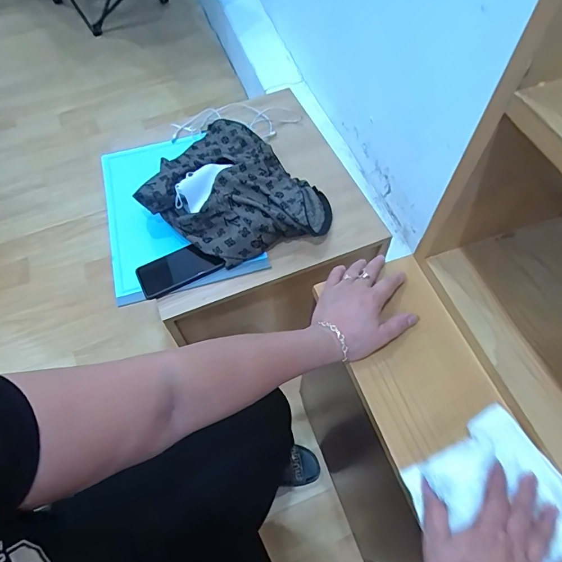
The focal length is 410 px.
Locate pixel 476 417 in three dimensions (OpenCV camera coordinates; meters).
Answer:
(0.210, 0.147, 0.446)

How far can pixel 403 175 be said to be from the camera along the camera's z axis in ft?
3.63

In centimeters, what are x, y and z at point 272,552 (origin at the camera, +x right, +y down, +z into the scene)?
(-1.8, 59.3, 88.5)

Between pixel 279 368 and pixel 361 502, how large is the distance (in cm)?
69.4

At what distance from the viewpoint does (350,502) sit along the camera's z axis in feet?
3.06

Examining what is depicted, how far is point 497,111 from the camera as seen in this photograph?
0.36 metres

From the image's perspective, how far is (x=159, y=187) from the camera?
0.81m

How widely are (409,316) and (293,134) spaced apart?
0.66m

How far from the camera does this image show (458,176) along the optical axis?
1.438 feet

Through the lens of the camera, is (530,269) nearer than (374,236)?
Yes

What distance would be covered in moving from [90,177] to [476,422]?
1421 mm

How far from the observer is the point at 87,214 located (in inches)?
54.74

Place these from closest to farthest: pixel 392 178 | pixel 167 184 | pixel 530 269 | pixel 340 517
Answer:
pixel 530 269, pixel 167 184, pixel 340 517, pixel 392 178

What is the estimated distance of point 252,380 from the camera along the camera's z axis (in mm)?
380

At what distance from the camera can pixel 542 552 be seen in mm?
372

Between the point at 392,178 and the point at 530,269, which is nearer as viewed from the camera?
the point at 530,269

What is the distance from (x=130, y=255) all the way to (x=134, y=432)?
23.34 inches

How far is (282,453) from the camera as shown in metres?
0.55

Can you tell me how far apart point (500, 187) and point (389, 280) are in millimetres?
155

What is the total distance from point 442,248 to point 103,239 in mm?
1145

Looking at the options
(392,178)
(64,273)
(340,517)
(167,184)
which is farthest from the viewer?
(64,273)

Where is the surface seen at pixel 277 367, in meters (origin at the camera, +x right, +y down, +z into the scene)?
(-0.004, 0.084, 0.401)

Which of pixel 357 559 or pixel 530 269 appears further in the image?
pixel 357 559
